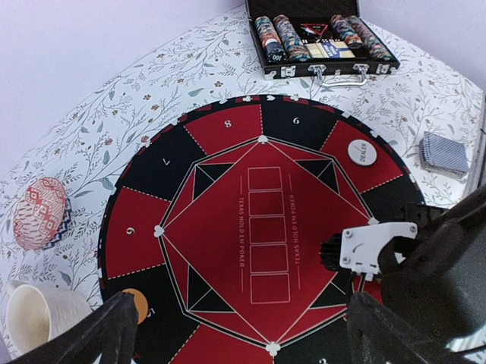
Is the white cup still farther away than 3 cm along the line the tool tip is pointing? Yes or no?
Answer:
Yes.
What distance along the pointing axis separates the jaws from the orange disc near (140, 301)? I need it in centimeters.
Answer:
About 13 cm, forward only.
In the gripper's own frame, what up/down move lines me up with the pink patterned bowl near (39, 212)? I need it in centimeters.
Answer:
Go 11 cm down.
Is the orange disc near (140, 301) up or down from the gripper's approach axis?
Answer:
Shift down.
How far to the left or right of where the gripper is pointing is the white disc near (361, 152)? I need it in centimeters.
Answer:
Probably 18 cm right.
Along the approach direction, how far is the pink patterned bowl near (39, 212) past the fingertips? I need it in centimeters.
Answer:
The pink patterned bowl: 21 cm.
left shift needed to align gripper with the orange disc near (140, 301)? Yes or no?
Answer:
Yes.
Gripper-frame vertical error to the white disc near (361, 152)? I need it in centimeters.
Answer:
It's 3 cm down in the gripper's frame.
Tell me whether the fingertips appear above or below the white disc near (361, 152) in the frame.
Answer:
The fingertips appear below the white disc near (361, 152) in the frame.
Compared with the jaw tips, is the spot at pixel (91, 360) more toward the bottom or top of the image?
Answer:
The spot at pixel (91, 360) is nearer the bottom of the image than the jaw tips.
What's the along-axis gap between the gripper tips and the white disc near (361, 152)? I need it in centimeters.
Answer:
28 cm along the approach axis.
